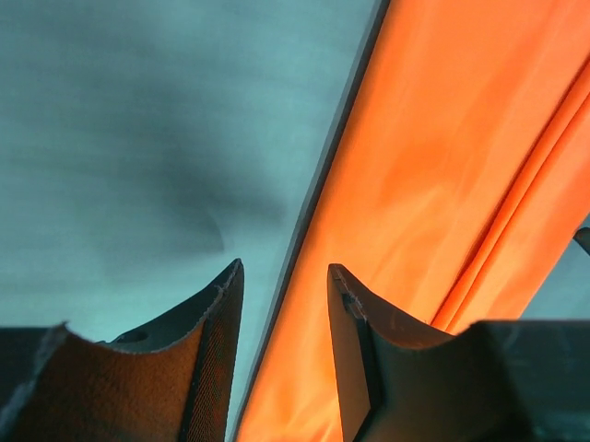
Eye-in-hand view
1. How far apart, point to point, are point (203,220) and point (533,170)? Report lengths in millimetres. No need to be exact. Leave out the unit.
210
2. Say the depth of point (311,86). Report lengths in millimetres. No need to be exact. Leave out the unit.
139
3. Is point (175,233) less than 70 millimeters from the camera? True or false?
False.
